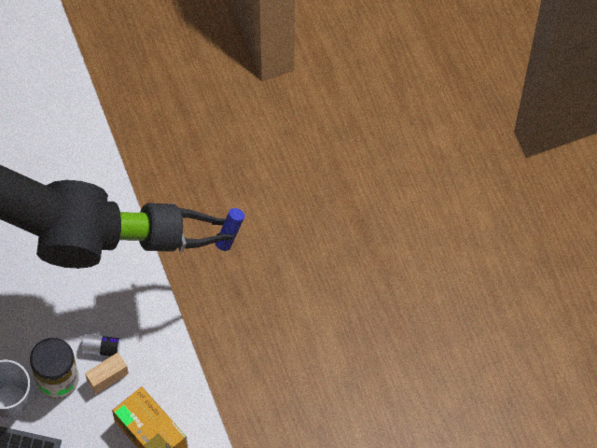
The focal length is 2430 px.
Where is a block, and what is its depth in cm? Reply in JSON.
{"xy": [106, 372], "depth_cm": 411.1}
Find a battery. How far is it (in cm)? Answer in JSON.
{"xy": [101, 344], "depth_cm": 414.0}
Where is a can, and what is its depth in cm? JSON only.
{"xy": [54, 368], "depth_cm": 404.2}
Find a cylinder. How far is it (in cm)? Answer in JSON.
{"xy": [230, 228], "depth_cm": 402.9}
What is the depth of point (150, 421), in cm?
405.5
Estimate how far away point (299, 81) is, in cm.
538.8
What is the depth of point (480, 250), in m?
5.238
